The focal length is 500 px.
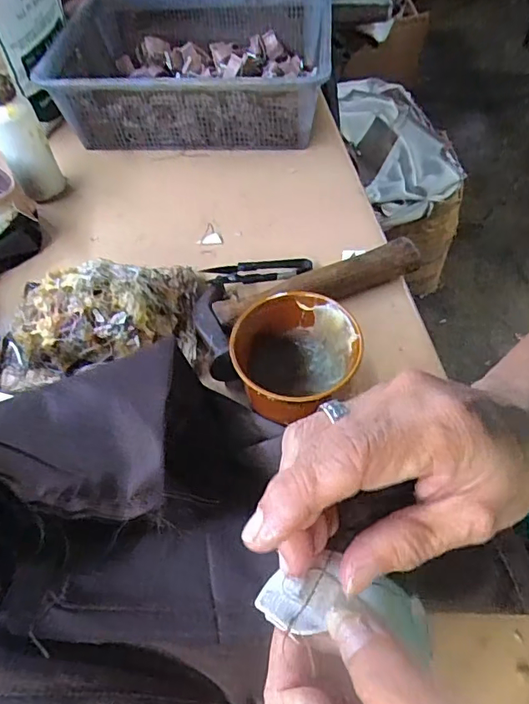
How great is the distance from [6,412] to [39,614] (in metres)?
0.117

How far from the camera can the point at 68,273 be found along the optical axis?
0.393m

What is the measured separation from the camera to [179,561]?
0.870 feet

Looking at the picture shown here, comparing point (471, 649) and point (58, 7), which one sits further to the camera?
point (58, 7)

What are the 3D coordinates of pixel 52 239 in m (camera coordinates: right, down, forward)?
(-0.213, -0.113, 0.510)

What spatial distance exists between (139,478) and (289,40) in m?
0.615

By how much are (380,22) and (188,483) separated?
1812mm

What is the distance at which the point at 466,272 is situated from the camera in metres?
1.455

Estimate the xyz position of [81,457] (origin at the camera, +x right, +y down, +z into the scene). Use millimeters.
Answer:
(-102, 59, 281)

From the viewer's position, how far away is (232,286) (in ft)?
1.448

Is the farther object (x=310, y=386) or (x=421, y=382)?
(x=310, y=386)

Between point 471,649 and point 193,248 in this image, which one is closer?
point 471,649

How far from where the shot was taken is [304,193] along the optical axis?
53.1 centimetres

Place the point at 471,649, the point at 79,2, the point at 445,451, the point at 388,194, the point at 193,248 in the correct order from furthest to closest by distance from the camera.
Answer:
1. the point at 388,194
2. the point at 79,2
3. the point at 193,248
4. the point at 471,649
5. the point at 445,451

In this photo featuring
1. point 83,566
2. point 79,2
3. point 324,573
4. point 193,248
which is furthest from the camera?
point 79,2

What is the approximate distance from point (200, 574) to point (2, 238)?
14.57 inches

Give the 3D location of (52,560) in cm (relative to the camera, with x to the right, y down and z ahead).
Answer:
(-10.2, 10.0, 24.3)

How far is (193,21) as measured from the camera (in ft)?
2.122

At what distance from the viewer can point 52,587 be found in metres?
0.234

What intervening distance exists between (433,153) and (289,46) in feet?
1.996

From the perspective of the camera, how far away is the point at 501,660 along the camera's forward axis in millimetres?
276

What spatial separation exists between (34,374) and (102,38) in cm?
48.3

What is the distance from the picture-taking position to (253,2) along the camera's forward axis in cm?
61.5
